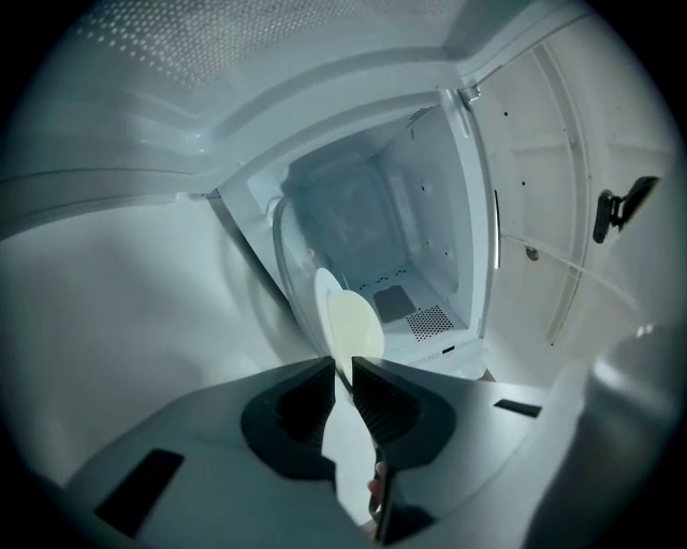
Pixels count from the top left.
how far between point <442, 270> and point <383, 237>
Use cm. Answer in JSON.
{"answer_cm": 16.9}
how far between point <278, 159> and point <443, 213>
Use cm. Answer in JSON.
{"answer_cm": 19.7}
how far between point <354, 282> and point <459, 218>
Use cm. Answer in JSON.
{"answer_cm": 31.5}
